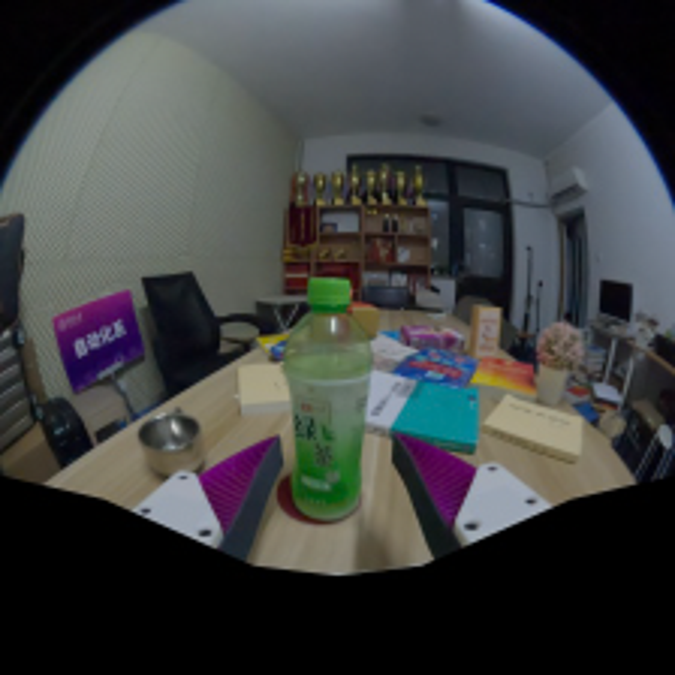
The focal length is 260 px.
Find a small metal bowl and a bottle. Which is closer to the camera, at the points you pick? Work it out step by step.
Small metal bowl: at (170, 441), depth ≈ 24.7 cm
Bottle: at (329, 399), depth ≈ 15.5 cm
Compare the depths: 15.5 < 24.7
Answer: bottle
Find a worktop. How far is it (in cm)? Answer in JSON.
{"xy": [236, 435], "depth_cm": 32.6}
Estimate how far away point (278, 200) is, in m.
2.860
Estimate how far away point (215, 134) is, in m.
1.488
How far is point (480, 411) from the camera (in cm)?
39.6
